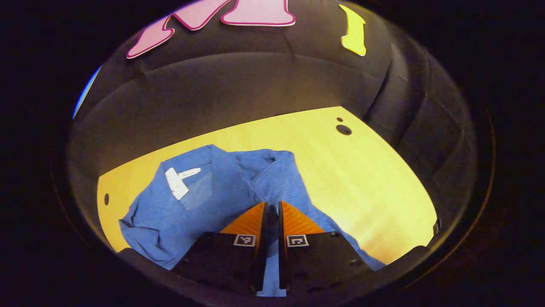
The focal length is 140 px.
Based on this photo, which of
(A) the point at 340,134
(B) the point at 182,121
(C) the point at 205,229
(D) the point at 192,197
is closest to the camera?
(C) the point at 205,229

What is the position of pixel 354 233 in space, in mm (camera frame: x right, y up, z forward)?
(151, -159, 177)

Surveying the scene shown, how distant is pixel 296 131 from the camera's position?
0.35 m

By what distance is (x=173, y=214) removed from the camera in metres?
0.18

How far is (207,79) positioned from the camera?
0.672 ft

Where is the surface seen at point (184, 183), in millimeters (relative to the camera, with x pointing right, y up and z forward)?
(-175, -61, 227)

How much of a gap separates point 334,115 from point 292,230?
43.3 cm

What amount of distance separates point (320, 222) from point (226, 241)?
0.16 m

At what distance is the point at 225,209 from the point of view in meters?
0.20

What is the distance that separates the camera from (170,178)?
0.752ft

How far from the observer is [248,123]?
1.195ft

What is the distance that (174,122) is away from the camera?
0.25m

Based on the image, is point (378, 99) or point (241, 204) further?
point (378, 99)

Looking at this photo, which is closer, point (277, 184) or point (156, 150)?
point (277, 184)

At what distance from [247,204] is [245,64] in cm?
29.3

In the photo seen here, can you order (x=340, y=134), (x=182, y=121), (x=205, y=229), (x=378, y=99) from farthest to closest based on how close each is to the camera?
(x=378, y=99), (x=340, y=134), (x=182, y=121), (x=205, y=229)

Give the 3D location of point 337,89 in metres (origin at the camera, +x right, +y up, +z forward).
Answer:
(0.211, 0.246, 0.359)

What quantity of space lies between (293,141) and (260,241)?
0.28 meters

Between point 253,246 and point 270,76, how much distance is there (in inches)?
12.84

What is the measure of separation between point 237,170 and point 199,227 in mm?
134

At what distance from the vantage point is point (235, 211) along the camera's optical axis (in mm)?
193

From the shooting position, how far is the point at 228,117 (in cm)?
32.2

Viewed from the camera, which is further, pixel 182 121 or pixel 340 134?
pixel 340 134
